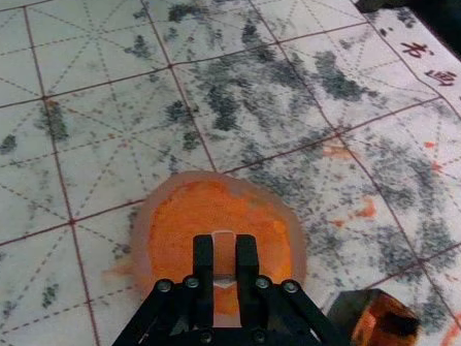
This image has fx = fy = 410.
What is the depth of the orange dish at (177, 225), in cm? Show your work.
Physical size ≈ 10.3 cm
Edges: (130, 238), (299, 222)
Size in the image = sqrt((299 - 130)^2 + (238 - 222)^2) = 170 px
Distance = focal length * physical size / size in the image = 410 * 10.3 / 170 = 24.8 cm
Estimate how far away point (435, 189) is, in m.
0.282
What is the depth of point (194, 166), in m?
0.280
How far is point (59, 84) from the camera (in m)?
0.308
